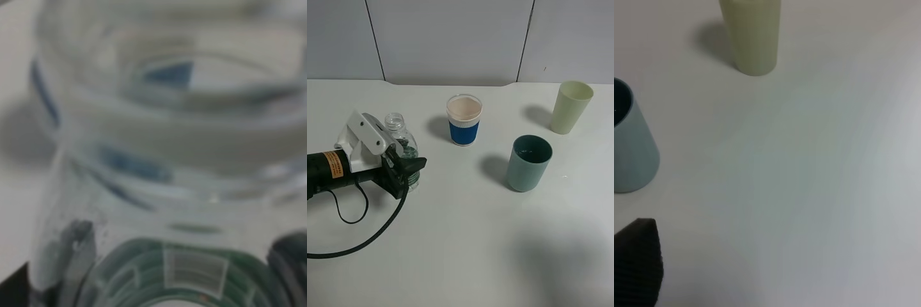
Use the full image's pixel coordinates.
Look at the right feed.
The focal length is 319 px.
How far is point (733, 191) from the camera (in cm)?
32.7
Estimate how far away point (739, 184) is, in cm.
33.2
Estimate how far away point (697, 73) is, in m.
0.426
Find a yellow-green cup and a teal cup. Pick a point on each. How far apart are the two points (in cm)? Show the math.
Yellow-green cup: at (753, 36), depth ~ 37.2 cm
Teal cup: at (616, 137), depth ~ 25.5 cm
Gap across the image ~ 15.1 cm
Depth gap = 37.2 - 25.5 = 11.7 cm
Total distance = sqrt(gap across the image**2 + depth gap**2) = sqrt(15.1**2 + 11.7**2) = 19.1 cm
